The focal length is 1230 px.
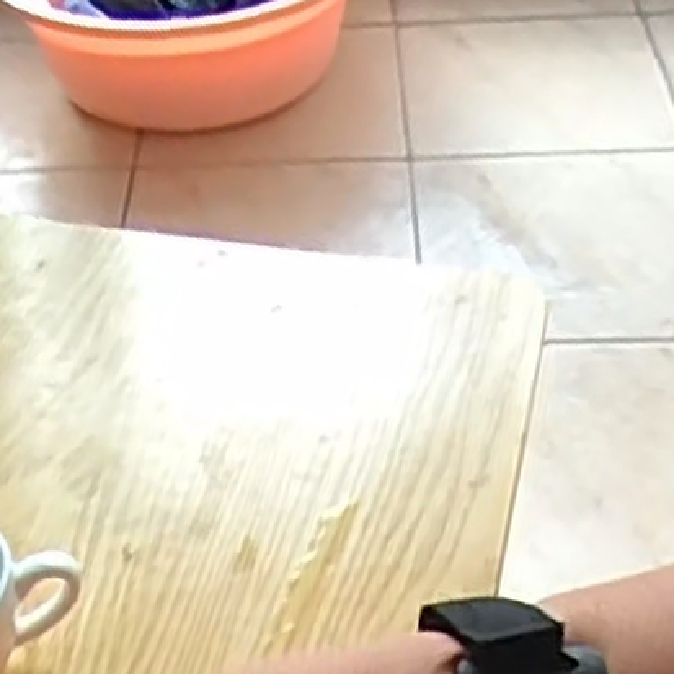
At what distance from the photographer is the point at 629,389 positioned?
1.111 m

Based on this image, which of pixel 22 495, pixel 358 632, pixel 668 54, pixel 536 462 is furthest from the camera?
pixel 668 54

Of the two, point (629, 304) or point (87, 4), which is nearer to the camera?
point (629, 304)

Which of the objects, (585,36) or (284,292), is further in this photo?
(585,36)

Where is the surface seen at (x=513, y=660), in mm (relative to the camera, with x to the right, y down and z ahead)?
(41, 76, 292)

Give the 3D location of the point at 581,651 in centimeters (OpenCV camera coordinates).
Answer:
(5.8, 7.5, 29.4)

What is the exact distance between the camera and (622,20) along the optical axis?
1573mm

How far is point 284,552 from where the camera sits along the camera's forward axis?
446mm

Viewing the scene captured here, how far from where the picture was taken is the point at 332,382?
1.717 ft

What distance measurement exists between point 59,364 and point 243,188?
0.904 metres

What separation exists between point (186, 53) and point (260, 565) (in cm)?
90.6

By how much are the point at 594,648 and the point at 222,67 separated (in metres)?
1.089

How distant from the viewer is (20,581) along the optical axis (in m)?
0.388

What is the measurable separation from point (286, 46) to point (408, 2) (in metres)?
0.347

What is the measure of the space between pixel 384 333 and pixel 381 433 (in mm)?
62

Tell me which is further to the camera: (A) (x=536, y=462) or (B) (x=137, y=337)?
(A) (x=536, y=462)

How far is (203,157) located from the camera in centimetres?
142.7

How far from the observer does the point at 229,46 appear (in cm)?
126.9

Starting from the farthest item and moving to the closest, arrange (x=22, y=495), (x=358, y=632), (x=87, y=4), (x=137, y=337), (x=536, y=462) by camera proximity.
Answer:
1. (x=87, y=4)
2. (x=536, y=462)
3. (x=137, y=337)
4. (x=22, y=495)
5. (x=358, y=632)

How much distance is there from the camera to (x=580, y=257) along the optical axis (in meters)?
1.267

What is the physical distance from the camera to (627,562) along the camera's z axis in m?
0.997

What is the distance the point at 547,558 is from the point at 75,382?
576 millimetres

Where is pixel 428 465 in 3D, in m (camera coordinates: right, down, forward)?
(0.035, 0.050, 0.480)
